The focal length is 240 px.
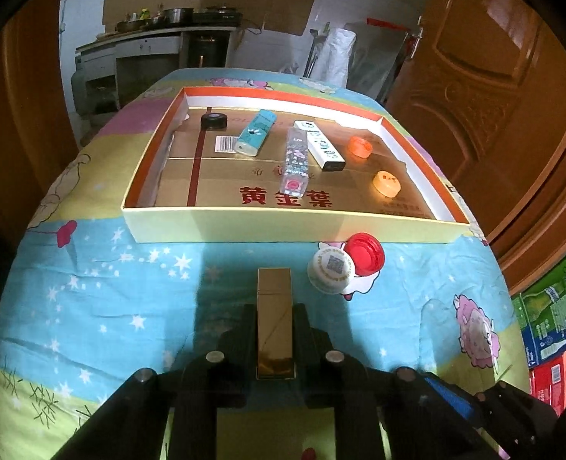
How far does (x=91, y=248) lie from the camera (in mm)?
121

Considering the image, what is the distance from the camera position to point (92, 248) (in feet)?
0.399

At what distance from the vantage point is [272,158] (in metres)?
0.213

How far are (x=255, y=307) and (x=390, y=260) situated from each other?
11.6cm

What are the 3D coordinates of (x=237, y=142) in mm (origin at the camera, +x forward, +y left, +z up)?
(201, 41, 80)

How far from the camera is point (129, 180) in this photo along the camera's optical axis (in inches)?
6.61

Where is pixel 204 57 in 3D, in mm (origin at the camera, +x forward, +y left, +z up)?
(1243, 519, 1209)

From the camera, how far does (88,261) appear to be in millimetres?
115

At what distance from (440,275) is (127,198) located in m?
0.249

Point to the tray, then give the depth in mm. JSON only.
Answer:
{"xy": [278, 226], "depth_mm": 145}

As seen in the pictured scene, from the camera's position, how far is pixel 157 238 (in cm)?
13.3

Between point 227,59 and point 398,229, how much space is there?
1625 millimetres

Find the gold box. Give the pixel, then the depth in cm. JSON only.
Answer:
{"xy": [275, 320], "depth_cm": 10.8}

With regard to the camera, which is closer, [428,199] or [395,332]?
[395,332]

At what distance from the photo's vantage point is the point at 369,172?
243mm

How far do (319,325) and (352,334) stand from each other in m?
0.022

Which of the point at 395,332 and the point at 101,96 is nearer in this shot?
the point at 395,332

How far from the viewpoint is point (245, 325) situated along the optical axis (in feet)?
0.325

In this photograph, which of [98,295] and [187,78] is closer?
[98,295]
